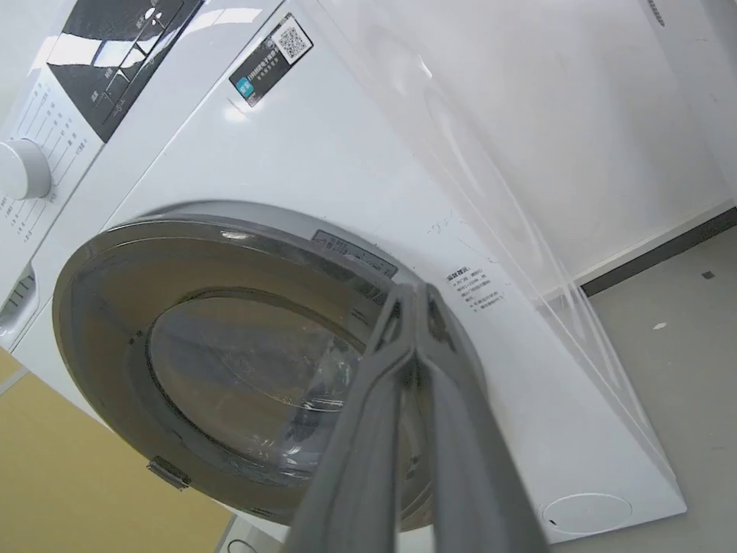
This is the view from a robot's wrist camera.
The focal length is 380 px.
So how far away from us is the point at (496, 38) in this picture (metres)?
0.625
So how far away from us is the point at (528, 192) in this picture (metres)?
0.755
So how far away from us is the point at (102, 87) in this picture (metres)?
0.337
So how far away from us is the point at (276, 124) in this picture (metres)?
0.296
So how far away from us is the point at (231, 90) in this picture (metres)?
0.296
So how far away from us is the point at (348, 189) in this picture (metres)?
0.305
